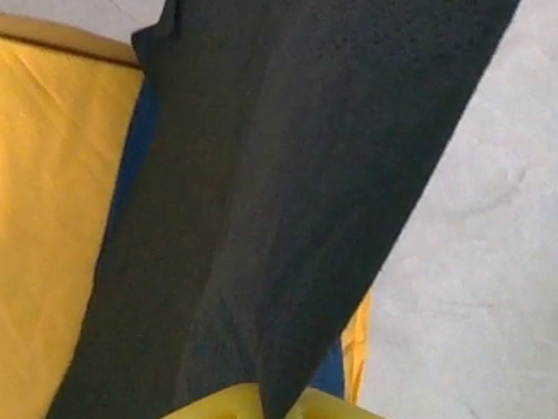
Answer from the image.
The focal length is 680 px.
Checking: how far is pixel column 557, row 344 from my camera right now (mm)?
Around 389 millimeters.
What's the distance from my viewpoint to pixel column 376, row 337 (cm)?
Around 34.5 centimeters.
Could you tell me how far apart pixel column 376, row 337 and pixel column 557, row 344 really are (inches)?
Around 4.6 inches.
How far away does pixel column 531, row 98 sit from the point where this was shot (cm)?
Around 39.6 centimeters.
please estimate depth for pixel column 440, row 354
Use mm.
Around 359 millimeters.
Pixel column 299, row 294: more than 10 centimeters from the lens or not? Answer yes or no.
No.
